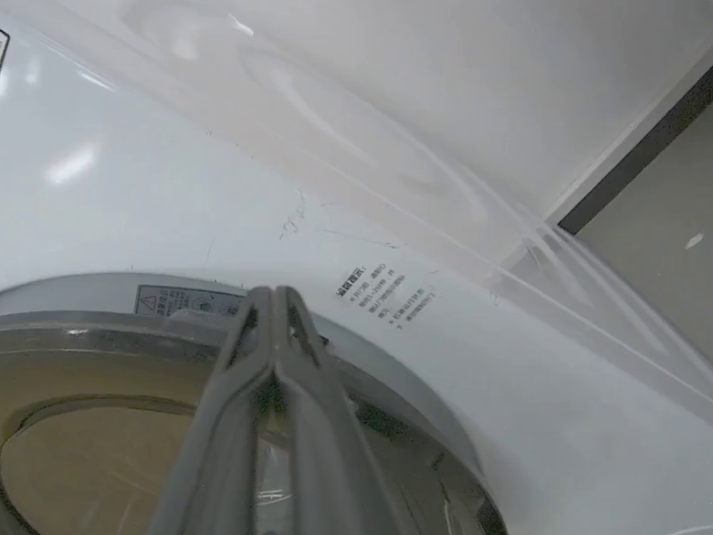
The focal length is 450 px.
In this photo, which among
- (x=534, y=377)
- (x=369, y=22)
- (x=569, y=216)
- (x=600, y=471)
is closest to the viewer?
(x=534, y=377)

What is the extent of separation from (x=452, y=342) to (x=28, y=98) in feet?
0.837

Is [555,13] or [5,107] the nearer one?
[5,107]

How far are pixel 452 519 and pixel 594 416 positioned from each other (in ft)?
0.382

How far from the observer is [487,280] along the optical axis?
0.894 feet

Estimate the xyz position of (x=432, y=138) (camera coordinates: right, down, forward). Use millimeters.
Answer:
(114, -201, 733)

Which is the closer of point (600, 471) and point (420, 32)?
point (600, 471)

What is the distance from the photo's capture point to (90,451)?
32.3cm

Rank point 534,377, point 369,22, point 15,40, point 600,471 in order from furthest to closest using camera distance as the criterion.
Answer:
1. point 369,22
2. point 600,471
3. point 534,377
4. point 15,40

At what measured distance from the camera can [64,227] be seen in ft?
0.703

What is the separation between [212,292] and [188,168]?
0.068 meters

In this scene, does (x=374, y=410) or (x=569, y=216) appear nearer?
(x=374, y=410)

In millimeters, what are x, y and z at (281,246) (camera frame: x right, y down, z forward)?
(-39, -11, 231)

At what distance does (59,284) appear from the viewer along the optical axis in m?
0.226

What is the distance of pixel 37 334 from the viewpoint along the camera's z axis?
0.197 metres

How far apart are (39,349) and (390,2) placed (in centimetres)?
62.7

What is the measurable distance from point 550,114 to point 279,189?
0.642m

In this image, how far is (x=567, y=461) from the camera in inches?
13.46

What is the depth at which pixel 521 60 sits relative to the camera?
0.691m

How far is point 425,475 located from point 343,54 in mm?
588

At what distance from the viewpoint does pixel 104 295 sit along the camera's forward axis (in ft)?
0.719

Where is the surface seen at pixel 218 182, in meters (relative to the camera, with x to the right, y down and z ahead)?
(-0.066, -0.042, 0.209)

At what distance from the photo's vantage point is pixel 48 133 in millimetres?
190
